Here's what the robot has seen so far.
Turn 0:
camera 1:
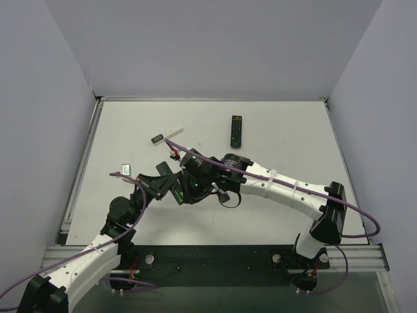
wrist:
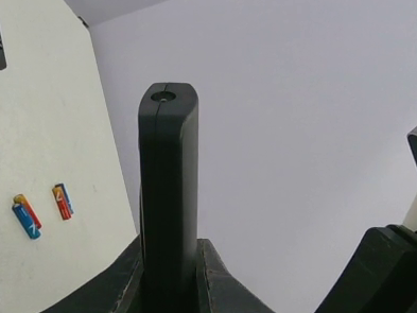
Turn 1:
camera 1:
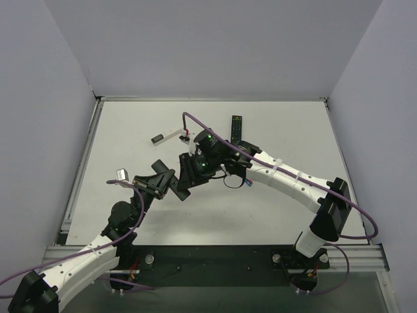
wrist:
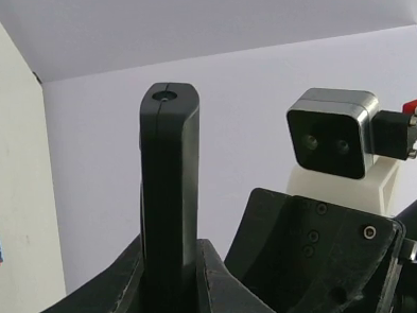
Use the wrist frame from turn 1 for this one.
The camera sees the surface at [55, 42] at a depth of 862 mm.
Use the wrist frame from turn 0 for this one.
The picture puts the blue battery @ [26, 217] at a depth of 420 mm.
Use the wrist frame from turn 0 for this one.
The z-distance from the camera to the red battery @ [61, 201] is 519 mm.
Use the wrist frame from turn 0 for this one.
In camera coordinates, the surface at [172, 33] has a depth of 930 mm.
